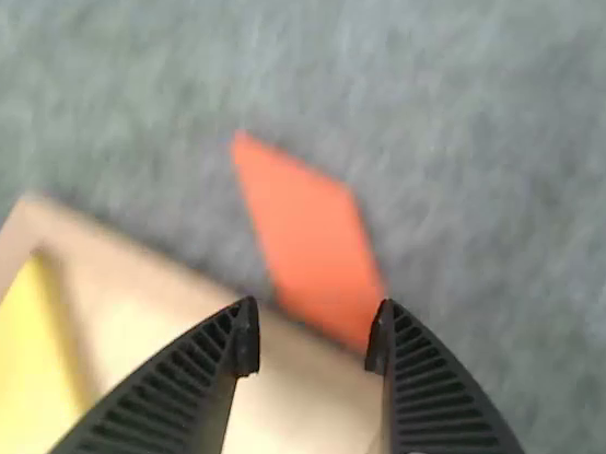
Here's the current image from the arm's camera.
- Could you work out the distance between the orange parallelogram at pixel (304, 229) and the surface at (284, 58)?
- 50 millimeters
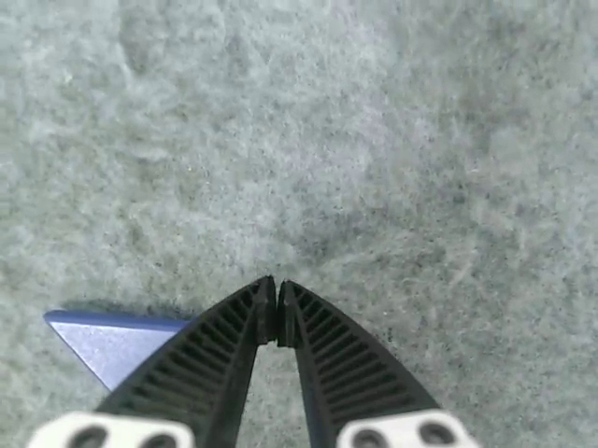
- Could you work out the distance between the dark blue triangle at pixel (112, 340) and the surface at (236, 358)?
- 54 millimeters
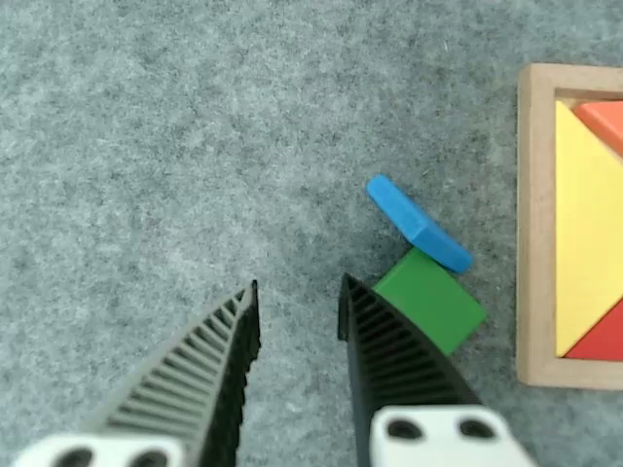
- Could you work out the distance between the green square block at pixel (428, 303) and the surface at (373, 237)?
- 32 millimeters
